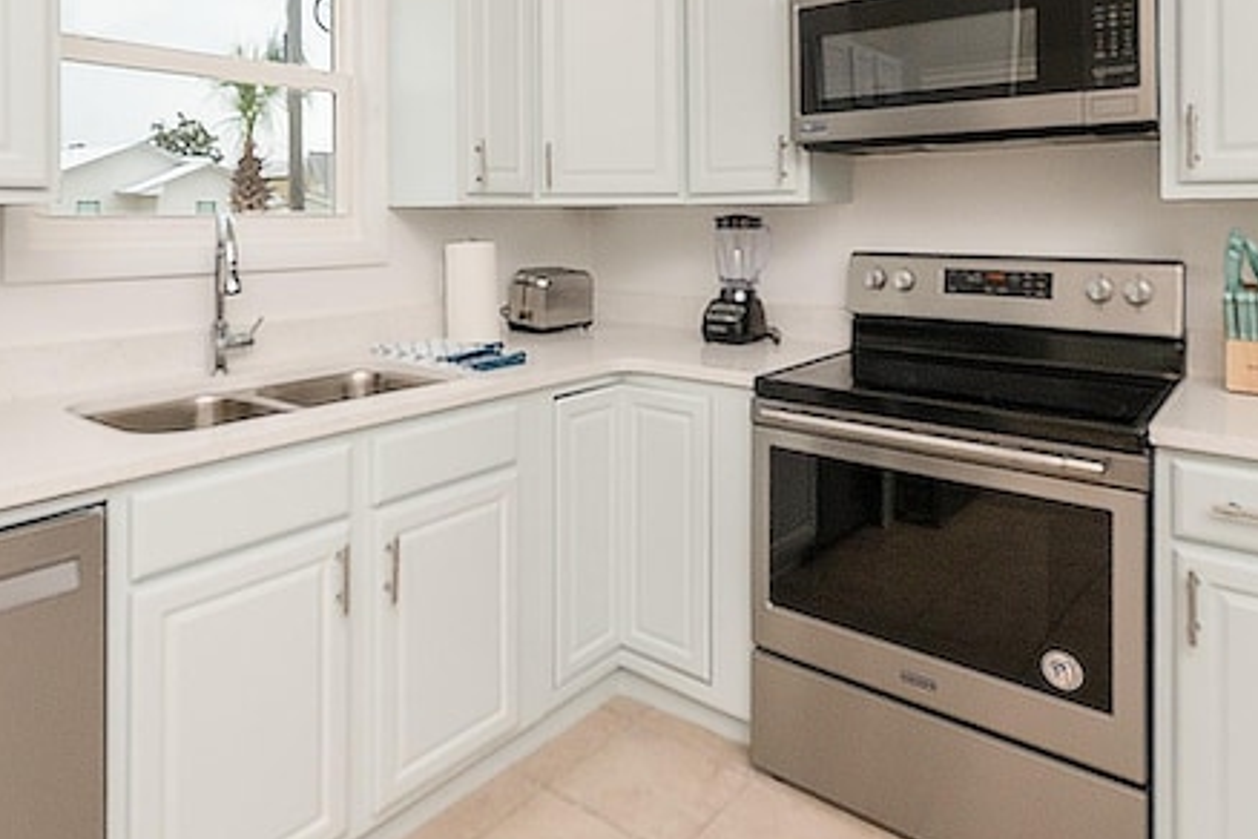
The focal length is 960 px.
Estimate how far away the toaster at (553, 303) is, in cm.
296.5
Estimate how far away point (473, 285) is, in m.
2.725
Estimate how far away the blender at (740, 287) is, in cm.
285.5
